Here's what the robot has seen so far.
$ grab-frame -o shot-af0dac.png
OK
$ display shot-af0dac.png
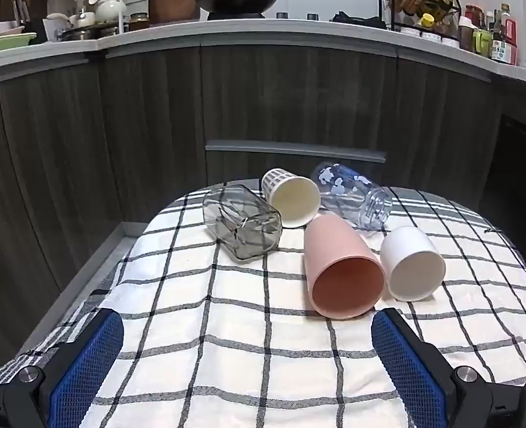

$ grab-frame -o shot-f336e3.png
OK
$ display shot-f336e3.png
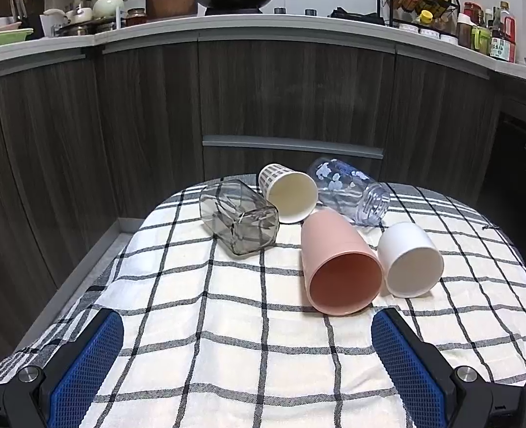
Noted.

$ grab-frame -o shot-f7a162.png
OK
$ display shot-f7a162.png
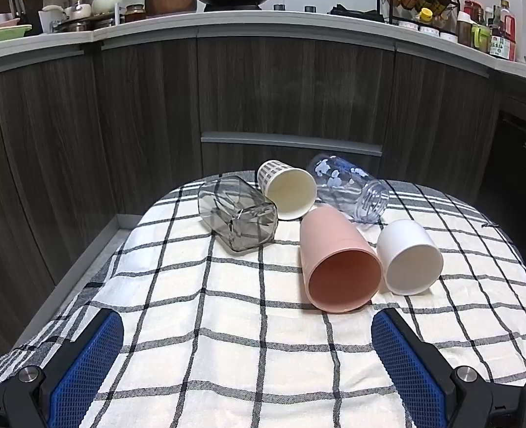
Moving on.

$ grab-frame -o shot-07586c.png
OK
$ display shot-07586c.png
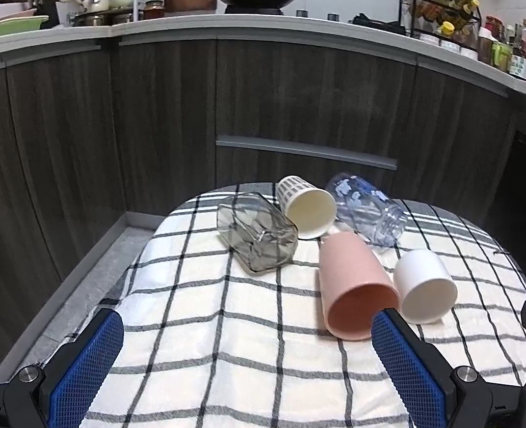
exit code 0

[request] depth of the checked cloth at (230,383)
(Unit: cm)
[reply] It's roughly 22.0 cm from the lens.
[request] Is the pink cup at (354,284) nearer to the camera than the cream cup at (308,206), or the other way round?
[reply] Should be the pink cup.
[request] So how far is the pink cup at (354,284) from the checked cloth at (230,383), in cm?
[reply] Around 13.2 cm, point to point.
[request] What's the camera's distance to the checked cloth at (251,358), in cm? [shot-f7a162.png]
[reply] That's 22.7 cm.
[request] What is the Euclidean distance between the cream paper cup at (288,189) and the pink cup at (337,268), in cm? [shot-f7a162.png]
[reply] It comes to 14.3 cm.
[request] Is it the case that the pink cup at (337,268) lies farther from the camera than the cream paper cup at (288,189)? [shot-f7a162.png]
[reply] No
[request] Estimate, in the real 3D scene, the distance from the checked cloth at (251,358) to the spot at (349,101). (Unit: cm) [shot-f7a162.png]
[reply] Roughly 80.5 cm in a straight line.
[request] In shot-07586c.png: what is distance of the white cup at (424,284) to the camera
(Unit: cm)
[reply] Its depth is about 26.2 cm.
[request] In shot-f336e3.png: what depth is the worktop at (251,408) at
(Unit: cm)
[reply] 18.9 cm or so.
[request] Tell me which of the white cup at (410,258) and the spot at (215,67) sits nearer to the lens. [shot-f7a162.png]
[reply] The white cup at (410,258) is closest.
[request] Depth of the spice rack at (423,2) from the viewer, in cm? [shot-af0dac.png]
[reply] That's 91.4 cm.
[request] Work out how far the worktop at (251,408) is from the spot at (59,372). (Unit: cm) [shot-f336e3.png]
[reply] The distance is about 16.8 cm.
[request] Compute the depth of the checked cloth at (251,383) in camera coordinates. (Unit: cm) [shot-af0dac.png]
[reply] Around 21.2 cm.
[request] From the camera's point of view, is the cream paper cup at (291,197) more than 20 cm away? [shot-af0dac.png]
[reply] Yes
